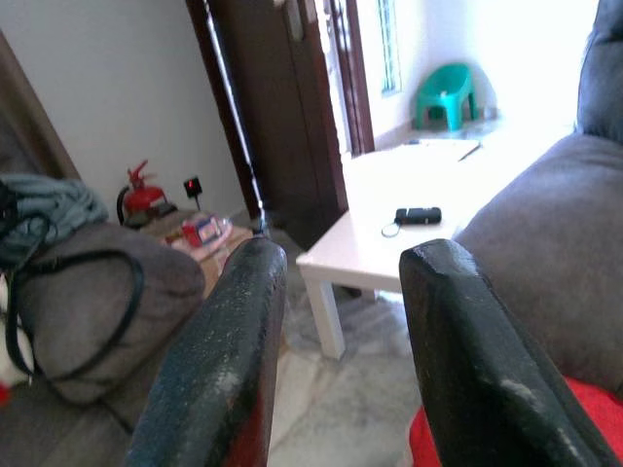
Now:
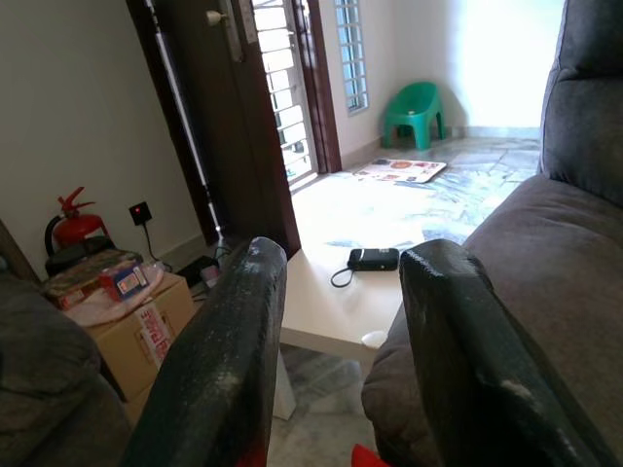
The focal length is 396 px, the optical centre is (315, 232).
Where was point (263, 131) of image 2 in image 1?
[318, 105]
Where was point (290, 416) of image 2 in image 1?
[341, 357]
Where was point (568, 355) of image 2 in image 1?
[597, 248]
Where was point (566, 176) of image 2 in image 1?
[598, 130]
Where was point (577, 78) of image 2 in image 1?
[611, 40]
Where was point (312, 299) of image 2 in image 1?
[366, 247]
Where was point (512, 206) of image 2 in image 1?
[548, 157]
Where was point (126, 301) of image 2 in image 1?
[205, 246]
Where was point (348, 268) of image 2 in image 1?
[395, 222]
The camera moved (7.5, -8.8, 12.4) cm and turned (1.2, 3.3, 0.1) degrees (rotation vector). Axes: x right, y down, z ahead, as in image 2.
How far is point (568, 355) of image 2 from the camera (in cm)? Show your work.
In image 1: (597, 248)
Lens distortion: small
Corrected for the turn = (597, 248) rotated by (-1.2, -3.3, -0.1) degrees = (564, 255)
Parallax in y = 255 - 355 = -100 px
Pixels from centre = 255 - 232 = 23 px
Depth = (focal length * move down - pixels from centre * move ahead) / parallax = (396 * (-8.8) - 23 * 12.4) / (-100) = (-3484.8 - 285.2) / (-100) = -3770 / (-100) = 37.7 cm
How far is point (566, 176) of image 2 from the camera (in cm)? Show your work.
In image 1: (598, 130)
Lens distortion: small
Corrected for the turn = (598, 130) rotated by (-1.2, -3.3, -0.1) degrees = (563, 142)
Parallax in y = 142 - 176 = -34 px
Pixels from centre = 142 - 232 = -90 px
Depth = (focal length * move down - pixels from centre * move ahead) / parallax = (396 * (-8.8) - (-90) * 12.4) / (-34) = (-3484.8 - (-1116)) / (-34) = -2368.8 / (-34) = 69.7 cm
